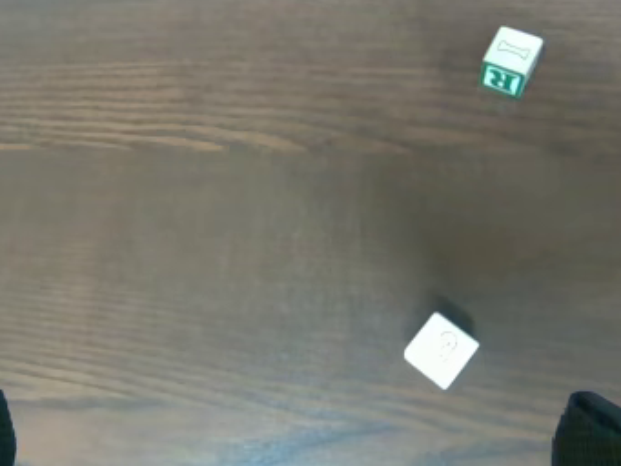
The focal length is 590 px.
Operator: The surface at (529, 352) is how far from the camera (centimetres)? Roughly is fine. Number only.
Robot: 36
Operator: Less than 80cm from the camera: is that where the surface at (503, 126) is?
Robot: yes
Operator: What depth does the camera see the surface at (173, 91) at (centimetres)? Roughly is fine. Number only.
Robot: 46
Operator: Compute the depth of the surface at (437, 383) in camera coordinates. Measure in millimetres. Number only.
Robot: 335
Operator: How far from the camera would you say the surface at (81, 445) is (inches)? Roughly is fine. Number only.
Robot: 15
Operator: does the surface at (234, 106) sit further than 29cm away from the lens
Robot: yes
